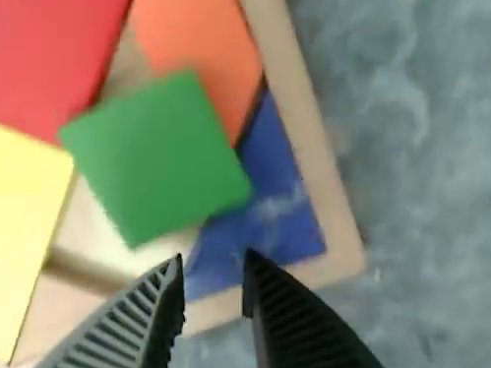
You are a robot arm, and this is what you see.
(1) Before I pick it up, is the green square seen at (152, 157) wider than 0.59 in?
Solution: Yep
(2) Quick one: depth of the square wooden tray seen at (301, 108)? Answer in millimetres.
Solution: 114 mm
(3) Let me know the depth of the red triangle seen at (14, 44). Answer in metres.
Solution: 0.105 m
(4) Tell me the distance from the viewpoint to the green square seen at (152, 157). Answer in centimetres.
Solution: 10.7 cm
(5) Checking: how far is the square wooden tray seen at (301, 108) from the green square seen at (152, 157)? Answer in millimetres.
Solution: 40 mm
